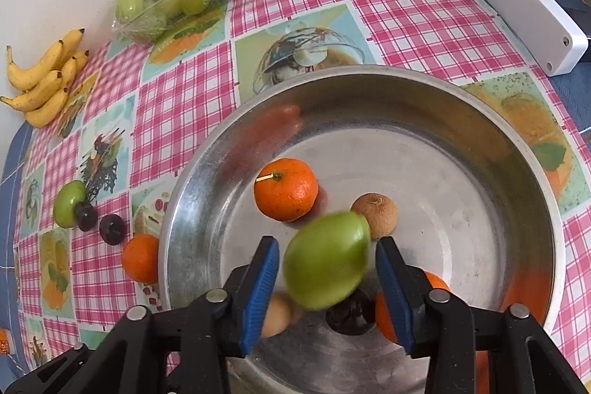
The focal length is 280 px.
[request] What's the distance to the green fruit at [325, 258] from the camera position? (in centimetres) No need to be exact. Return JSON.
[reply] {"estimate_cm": 12}
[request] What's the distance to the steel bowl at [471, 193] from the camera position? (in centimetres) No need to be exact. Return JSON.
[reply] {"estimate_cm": 15}
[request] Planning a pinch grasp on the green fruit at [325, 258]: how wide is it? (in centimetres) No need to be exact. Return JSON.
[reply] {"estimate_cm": 4}
